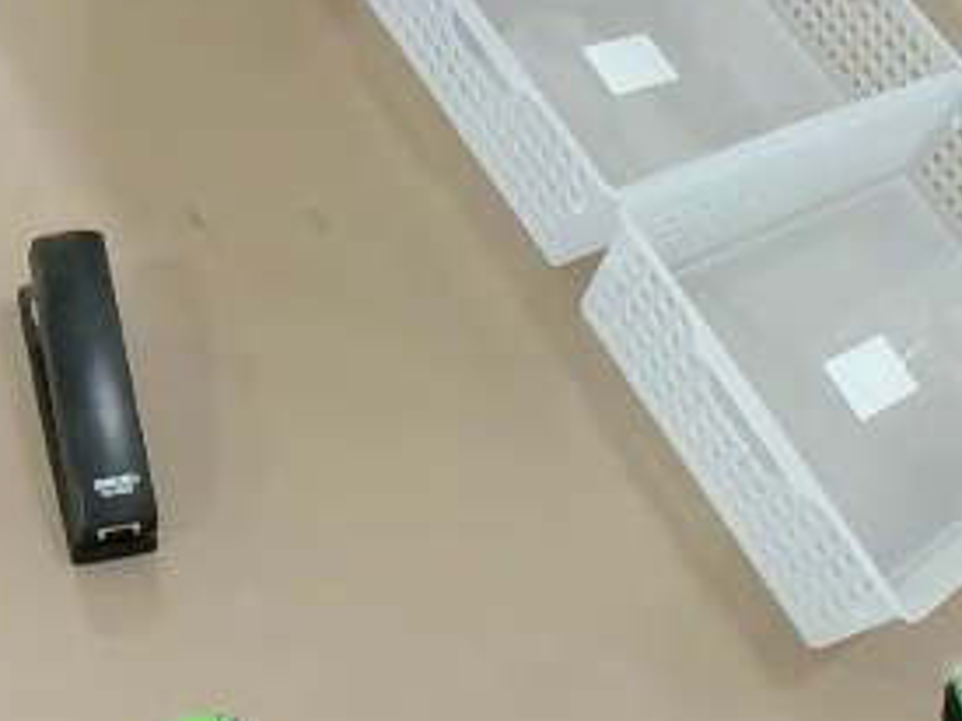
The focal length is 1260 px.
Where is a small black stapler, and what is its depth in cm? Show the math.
Position in the image: (75, 341)
Endpoints: (54, 237), (117, 553)
Size in pixels = √((117 − 54)² + (553 − 237)²) = 322 px
Physical size ≈ 11.7 cm
Distance from the camera = focal length × physical size ÷ size in pixels = 1260 × 11.7 ÷ 322 = 45.8 cm
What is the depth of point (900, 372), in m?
0.649
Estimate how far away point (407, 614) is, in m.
0.479
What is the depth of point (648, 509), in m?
0.546
